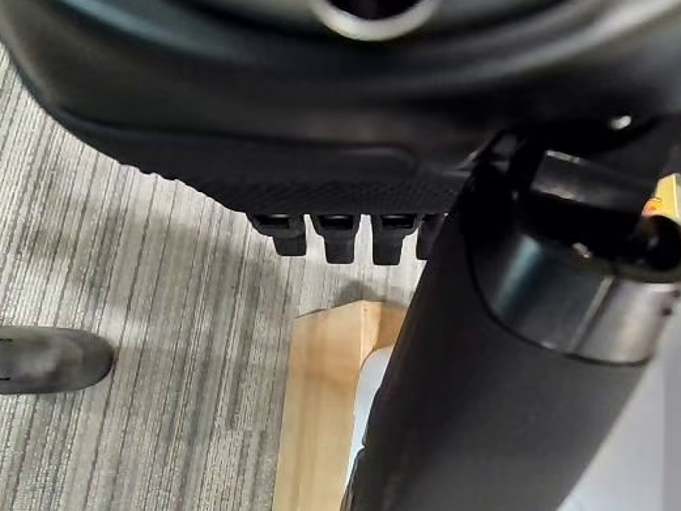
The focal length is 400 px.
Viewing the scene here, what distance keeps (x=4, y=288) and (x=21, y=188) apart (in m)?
0.116

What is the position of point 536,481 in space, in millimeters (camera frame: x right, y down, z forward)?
(40, 46, 75)

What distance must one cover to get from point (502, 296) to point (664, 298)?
2.5 centimetres

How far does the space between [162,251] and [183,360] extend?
14.0 cm

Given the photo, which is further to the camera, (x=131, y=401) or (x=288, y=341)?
(x=288, y=341)

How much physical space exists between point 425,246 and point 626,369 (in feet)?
0.314

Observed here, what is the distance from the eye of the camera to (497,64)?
1.95 inches

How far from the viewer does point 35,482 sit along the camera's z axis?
42.5cm

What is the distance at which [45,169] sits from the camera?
0.501 metres

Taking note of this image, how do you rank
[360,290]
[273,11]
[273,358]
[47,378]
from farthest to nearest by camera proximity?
[360,290], [273,358], [47,378], [273,11]

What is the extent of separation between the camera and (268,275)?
567 millimetres

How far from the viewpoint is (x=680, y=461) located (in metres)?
0.140

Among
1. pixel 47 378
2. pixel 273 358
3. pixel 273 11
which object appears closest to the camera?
pixel 273 11

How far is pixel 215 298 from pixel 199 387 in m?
0.114

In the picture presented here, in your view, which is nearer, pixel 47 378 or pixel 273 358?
pixel 47 378

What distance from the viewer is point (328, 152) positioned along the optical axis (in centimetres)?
6.4

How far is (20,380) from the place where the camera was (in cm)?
43.3

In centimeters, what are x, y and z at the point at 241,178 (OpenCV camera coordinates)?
(-1.8, -1.4, 7.5)

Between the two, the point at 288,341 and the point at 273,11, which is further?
the point at 288,341

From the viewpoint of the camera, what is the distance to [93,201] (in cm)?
51.0

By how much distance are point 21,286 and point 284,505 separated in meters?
0.401

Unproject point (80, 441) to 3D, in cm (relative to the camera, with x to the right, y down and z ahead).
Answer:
(-29.0, 20.8, 44.8)

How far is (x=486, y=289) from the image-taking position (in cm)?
6.7
